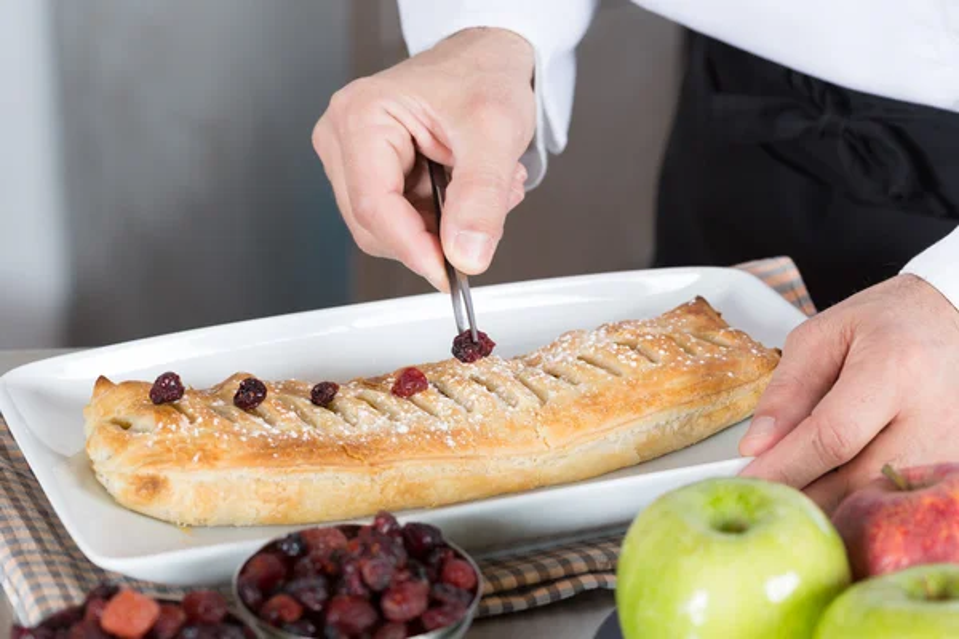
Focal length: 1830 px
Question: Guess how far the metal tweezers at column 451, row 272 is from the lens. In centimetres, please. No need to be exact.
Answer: Estimated at 77 cm.

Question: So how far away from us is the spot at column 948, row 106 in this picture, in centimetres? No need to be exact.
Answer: Close to 87 cm.

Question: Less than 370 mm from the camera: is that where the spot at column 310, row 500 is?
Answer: No

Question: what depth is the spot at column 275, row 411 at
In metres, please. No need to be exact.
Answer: About 0.72 m from the camera.

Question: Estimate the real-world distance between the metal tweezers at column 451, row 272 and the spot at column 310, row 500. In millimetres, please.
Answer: Roughly 127 mm.

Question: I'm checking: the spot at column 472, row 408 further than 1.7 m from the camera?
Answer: No

